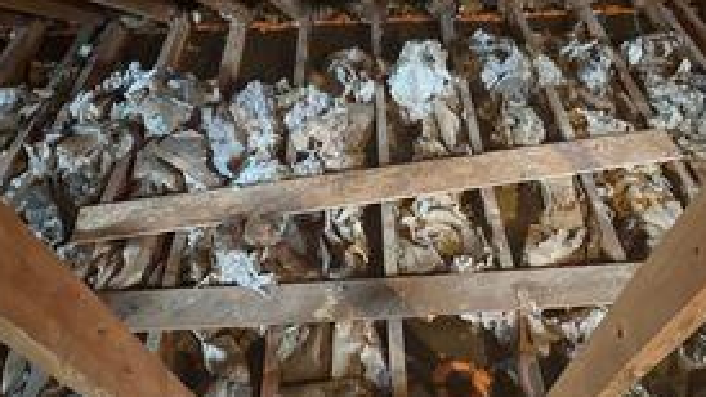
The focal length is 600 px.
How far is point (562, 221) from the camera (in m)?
2.299
